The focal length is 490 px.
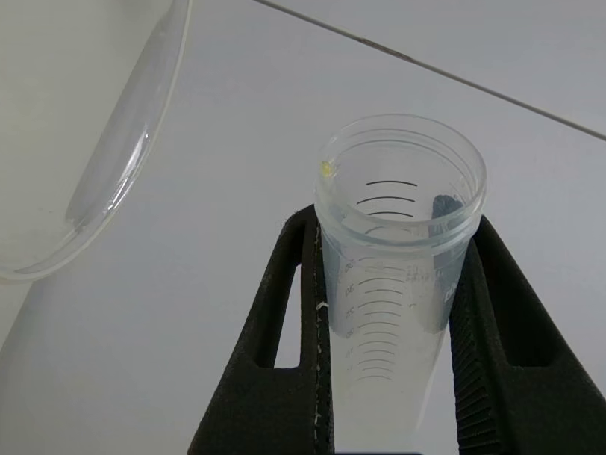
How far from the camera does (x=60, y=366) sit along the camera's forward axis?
0.335m

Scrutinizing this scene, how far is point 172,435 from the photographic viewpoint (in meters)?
0.333

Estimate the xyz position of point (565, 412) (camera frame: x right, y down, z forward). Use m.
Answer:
(0.055, 0.039, 0.097)

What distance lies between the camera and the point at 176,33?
1.257 ft

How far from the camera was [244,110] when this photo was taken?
1.237ft

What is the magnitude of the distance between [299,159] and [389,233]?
0.822 feet

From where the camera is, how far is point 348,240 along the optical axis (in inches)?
5.42

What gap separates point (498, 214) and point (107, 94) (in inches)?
11.80

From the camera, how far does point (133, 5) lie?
13.09 inches

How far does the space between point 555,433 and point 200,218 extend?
0.981ft

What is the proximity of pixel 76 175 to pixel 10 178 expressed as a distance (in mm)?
73

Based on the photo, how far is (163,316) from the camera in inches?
13.63

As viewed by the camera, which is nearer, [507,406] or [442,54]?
[507,406]

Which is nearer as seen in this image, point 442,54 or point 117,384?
point 117,384

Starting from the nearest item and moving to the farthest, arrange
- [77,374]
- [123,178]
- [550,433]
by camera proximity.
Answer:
[550,433], [77,374], [123,178]

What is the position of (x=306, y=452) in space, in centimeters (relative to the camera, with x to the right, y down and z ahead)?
(0.1, 4.5, 9.6)

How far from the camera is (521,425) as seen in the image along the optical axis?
95 mm
